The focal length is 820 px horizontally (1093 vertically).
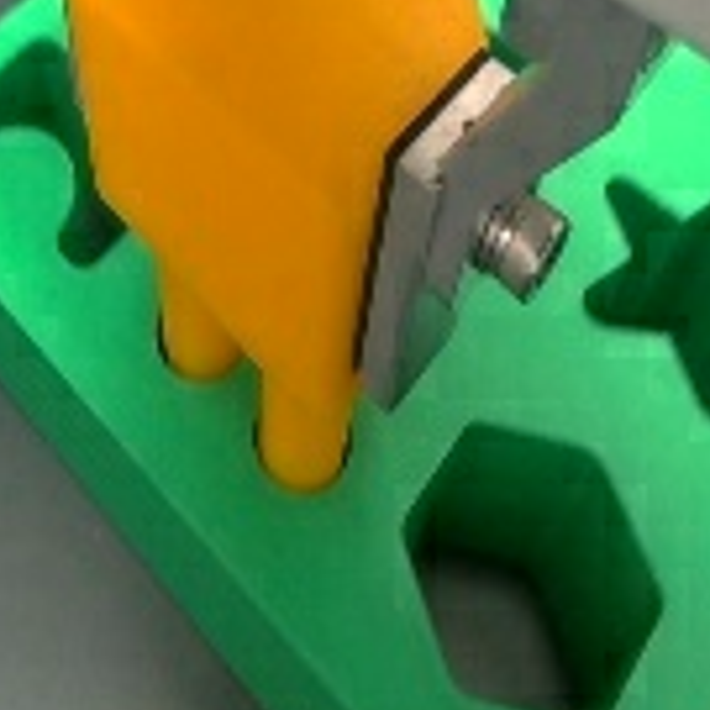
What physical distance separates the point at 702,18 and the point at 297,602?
0.402 ft

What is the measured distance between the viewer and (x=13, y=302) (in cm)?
19.1

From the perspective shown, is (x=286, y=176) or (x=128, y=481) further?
(x=128, y=481)

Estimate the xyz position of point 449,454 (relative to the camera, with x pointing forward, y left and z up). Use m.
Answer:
(0.191, -0.021, -0.017)

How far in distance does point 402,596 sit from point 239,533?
0.035 metres

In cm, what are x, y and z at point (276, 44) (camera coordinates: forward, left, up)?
(13.7, 1.3, 3.9)

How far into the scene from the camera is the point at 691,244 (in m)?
0.239

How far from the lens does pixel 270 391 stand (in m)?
0.169

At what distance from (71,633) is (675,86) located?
20.2 cm

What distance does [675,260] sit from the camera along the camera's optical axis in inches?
9.46

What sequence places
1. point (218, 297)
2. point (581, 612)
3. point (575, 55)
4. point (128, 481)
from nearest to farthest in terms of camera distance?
point (575, 55), point (218, 297), point (128, 481), point (581, 612)

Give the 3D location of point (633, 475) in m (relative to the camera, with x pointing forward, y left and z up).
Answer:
(0.192, -0.060, -0.020)

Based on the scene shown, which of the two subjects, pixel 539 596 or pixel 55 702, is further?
pixel 539 596

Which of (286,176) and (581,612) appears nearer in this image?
(286,176)

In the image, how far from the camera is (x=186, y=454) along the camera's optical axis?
18.0 centimetres

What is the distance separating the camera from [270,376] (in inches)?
6.39

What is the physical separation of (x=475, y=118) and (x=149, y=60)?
55 millimetres

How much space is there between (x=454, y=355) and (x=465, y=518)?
3.8 centimetres

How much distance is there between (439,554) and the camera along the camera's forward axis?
0.762ft

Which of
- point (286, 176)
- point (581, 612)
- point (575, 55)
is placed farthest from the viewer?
point (581, 612)

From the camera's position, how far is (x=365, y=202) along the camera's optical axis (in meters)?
0.125

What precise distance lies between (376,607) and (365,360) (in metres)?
0.047

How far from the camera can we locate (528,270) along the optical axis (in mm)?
122
